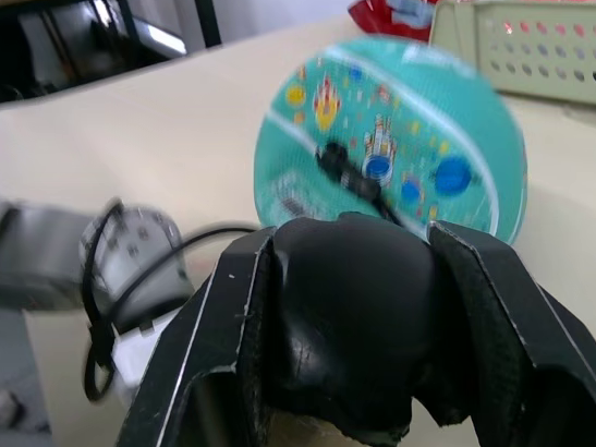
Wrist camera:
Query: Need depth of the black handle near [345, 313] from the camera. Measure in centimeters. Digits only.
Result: 6.9
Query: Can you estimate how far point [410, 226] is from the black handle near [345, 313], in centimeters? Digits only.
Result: 17.2
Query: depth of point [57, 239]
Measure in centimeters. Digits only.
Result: 26.2
